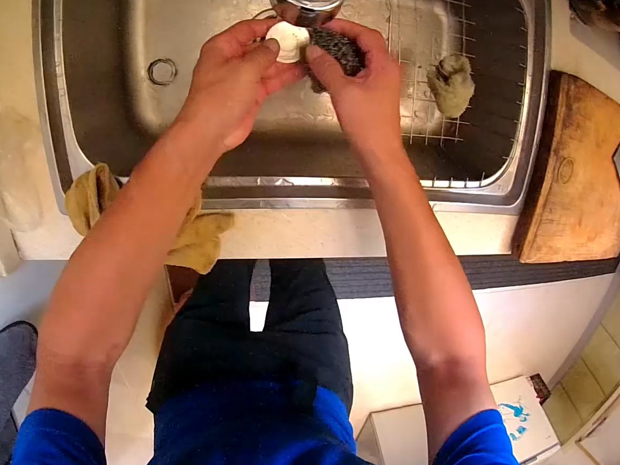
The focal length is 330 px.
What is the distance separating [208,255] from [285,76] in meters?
0.234

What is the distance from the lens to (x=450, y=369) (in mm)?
298

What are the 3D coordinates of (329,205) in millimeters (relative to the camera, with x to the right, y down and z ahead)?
(25, -33, 403)

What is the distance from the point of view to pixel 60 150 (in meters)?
0.308

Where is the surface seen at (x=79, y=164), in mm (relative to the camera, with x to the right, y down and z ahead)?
(-282, -90, 330)

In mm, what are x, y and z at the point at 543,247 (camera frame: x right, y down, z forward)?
(406, 19, 461)

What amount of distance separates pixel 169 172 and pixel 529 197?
49.6 centimetres

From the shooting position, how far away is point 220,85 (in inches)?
9.38

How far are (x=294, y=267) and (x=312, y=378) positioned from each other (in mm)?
243

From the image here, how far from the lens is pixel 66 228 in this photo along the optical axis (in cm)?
36.2

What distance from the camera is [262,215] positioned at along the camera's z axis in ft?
1.306

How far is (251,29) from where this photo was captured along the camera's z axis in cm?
26.4

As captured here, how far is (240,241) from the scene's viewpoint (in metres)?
0.409

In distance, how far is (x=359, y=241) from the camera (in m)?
0.438

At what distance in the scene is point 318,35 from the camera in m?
0.277

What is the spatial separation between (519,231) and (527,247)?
3.1 cm
